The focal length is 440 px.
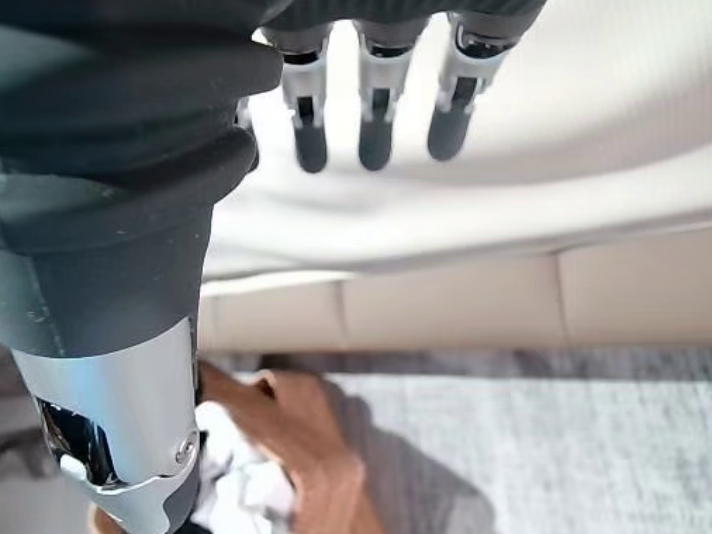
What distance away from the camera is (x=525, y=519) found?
60.0cm

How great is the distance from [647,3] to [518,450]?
0.532m

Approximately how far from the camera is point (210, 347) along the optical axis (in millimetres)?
676

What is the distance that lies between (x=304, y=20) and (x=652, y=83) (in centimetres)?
25.5

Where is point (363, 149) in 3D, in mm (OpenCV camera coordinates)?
(3, -45, 172)

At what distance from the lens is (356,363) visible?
776 mm

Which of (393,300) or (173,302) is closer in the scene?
(173,302)

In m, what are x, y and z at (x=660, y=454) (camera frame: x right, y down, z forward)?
(0.348, 0.216, 0.545)

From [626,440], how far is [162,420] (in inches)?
24.67

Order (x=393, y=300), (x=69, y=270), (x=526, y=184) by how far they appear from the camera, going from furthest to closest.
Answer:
(x=393, y=300), (x=526, y=184), (x=69, y=270)

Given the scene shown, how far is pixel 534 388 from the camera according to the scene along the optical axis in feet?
2.045

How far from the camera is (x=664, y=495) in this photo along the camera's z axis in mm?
535

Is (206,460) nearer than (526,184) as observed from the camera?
No

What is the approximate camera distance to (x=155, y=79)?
0.048 meters

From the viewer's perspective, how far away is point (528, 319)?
43.0 cm

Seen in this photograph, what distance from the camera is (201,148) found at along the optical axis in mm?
62

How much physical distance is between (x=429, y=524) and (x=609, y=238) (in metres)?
0.497

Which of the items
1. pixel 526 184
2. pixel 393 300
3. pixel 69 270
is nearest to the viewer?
pixel 69 270

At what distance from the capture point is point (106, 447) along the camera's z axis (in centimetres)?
7.4

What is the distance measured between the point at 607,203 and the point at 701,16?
122 millimetres

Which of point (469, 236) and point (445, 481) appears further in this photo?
point (445, 481)

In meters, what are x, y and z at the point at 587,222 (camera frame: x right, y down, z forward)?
(0.173, -0.034, 0.357)

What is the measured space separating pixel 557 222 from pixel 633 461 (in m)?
0.369
